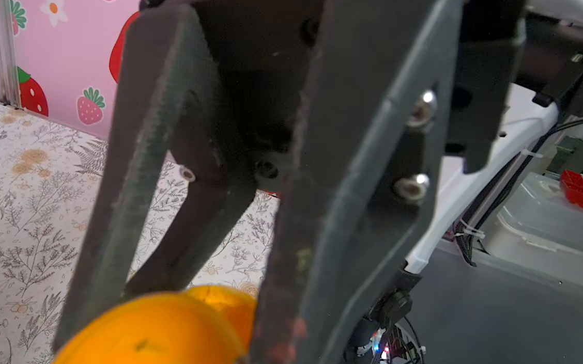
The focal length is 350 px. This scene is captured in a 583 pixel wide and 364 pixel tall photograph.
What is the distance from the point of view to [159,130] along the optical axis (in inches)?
2.94

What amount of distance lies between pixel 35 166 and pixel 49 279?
23.6cm

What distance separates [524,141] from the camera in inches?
14.09

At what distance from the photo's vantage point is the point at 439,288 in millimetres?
622

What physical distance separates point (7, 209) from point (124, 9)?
37.5 centimetres

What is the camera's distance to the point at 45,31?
60.2 centimetres

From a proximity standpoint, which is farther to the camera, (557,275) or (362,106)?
(557,275)

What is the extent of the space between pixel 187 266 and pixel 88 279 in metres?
0.037

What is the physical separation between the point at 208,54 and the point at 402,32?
0.048 meters

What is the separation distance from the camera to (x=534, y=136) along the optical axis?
14.14 inches

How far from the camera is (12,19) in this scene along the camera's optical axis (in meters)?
0.594

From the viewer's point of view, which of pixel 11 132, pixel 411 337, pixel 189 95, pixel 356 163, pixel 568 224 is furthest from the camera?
pixel 568 224

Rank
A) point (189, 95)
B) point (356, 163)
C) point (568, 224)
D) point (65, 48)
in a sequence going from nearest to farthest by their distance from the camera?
point (356, 163)
point (189, 95)
point (65, 48)
point (568, 224)

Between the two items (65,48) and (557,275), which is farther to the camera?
(557,275)

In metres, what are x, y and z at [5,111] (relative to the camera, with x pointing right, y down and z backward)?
(-0.586, -0.135, -0.608)

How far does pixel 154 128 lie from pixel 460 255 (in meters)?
0.732

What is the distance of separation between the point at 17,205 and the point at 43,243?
89 millimetres

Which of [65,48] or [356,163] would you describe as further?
[65,48]

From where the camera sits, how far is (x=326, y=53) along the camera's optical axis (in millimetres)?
68

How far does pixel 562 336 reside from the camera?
63.1 centimetres

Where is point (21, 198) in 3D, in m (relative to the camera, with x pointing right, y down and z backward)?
(-0.413, 0.025, -0.464)

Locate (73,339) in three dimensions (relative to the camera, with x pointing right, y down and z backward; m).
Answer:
(-0.043, 0.029, -0.063)

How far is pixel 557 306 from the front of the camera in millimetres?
689
